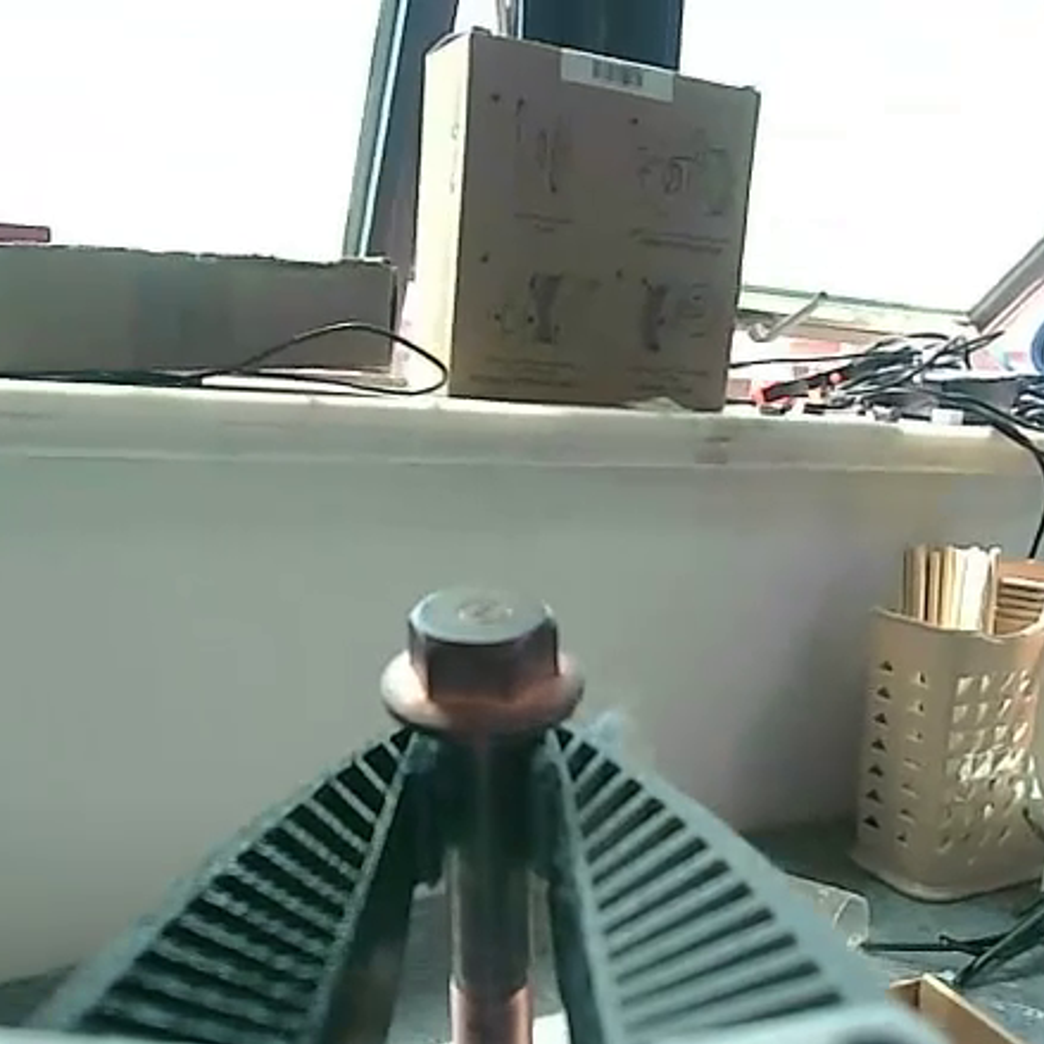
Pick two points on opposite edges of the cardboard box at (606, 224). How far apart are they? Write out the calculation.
Physical span ≈ 19.0 cm
Endpoints: (419, 209), (743, 236)
Apparent span = √((743 - 419)² + (236 - 209)²) = 325 px
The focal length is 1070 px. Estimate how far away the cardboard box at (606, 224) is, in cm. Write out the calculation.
Distance = focal length × physical span / apparent span = 1070 × 19.0 / 325 = 62.6 cm
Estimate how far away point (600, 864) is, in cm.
10.2
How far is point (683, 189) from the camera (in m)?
0.60
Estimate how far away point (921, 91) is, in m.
1.25
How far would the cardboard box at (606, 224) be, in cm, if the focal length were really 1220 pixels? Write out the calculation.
Distance = focal length × physical span / apparent span = 1220 × 19.0 / 325 = 71.3 cm
